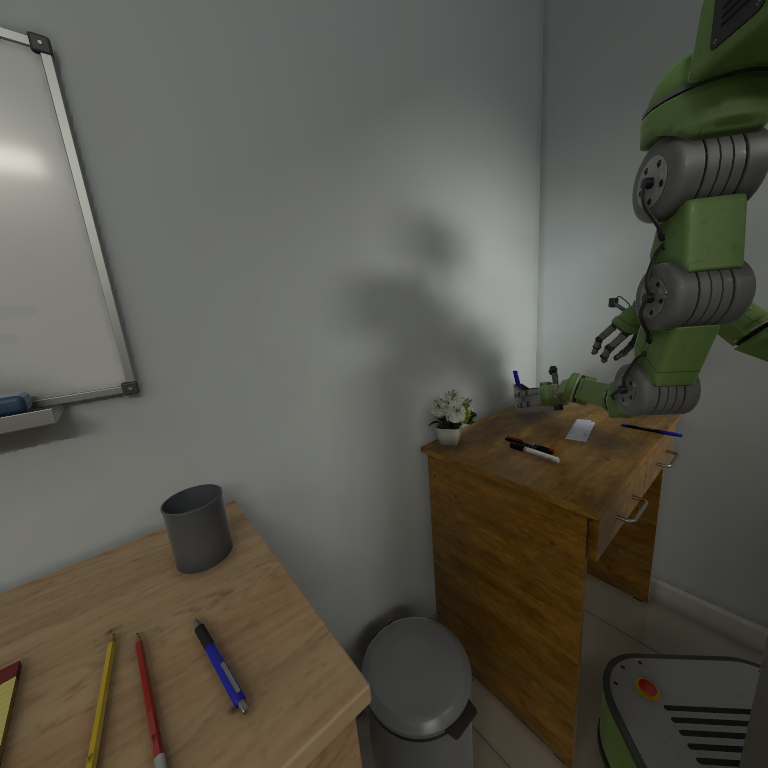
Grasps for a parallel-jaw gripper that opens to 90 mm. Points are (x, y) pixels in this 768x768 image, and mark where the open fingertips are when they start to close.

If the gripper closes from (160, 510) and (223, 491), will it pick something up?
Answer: No

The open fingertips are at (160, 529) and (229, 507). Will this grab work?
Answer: Yes

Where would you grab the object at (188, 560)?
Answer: [[160, 529], [229, 504]]

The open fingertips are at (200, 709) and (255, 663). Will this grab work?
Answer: Yes

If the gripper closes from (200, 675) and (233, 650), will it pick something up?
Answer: Yes

